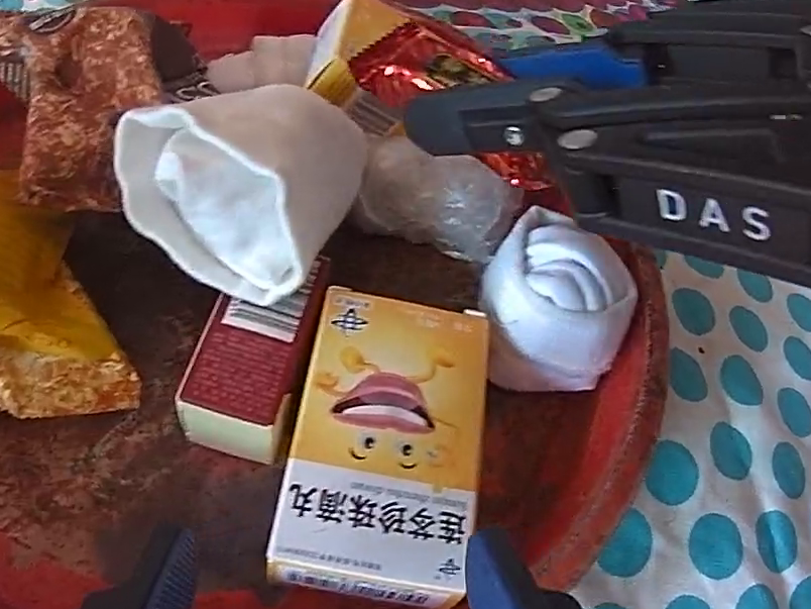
Comparing the yellow box at (380, 480) and the dotted cloth at (784, 489), the more distant object is the dotted cloth.
The width across the yellow box at (380, 480) works out to 50 millimeters.
